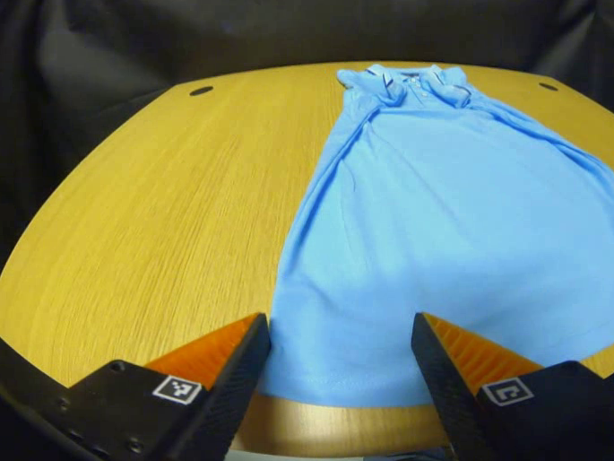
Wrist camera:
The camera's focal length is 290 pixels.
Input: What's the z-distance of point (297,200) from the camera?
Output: 0.235 m
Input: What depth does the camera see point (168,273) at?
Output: 0.197 m
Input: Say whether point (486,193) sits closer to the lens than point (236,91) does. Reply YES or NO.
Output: YES
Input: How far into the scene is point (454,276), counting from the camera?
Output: 0.163 m
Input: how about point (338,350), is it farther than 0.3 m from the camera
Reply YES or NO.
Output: NO
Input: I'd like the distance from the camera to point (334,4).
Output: 0.439 m
